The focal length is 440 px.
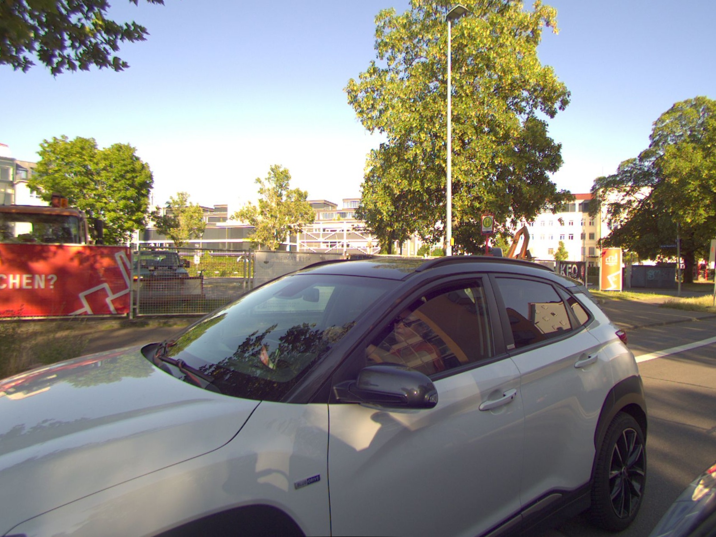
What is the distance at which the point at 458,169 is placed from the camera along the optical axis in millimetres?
14663

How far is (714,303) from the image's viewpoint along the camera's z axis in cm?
1851

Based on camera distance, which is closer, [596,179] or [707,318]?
[707,318]

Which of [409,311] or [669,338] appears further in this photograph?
[669,338]

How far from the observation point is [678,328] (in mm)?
12279

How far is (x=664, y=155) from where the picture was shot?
23369 millimetres

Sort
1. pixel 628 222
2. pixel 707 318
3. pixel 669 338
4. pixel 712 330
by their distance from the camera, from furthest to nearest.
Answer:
pixel 628 222 → pixel 707 318 → pixel 712 330 → pixel 669 338

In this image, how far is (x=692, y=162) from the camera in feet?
67.1

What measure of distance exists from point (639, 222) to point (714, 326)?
28.7m

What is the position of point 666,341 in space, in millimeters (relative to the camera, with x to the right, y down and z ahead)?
(6848, 1547, 10040)

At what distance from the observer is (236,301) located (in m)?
2.53

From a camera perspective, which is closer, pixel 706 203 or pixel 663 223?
pixel 706 203

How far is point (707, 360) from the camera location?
7.85m

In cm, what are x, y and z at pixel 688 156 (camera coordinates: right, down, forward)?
(1542, -500, 2100)

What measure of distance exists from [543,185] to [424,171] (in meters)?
4.26

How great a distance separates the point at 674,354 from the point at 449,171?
8.21 metres

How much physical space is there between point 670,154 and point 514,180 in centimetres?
1199

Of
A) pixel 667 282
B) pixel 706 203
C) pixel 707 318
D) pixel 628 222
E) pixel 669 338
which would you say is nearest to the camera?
pixel 669 338

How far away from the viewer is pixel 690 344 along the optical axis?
378 inches

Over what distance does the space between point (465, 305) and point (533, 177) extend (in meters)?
14.7

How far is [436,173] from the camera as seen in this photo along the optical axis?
1666 cm

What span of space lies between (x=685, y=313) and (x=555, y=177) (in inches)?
257

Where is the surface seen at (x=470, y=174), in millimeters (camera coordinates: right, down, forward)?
(4610, -3682, 18164)
